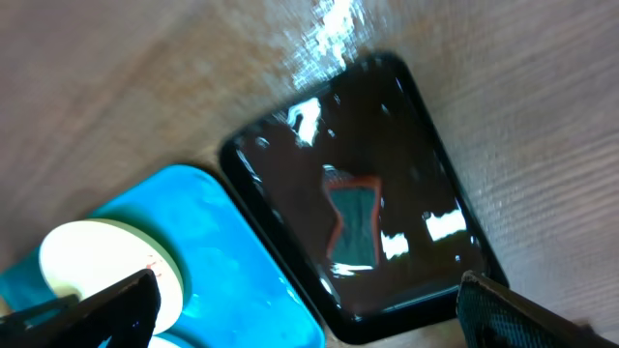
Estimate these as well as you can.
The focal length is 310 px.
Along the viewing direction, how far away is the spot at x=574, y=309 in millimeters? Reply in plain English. The distance from the camera to the spot at x=574, y=309 is 332 mm.
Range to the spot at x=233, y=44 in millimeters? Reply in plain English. In this image, the depth of the spot at x=233, y=44 is roughly 295 mm.
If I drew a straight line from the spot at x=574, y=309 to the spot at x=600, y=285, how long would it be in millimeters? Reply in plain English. The spot at x=574, y=309 and the spot at x=600, y=285 sit about 37 mm from each other.
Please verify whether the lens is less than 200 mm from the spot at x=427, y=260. No
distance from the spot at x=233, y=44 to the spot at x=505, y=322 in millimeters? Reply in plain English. The segment joining the spot at x=233, y=44 and the spot at x=505, y=322 has a length of 294 mm.
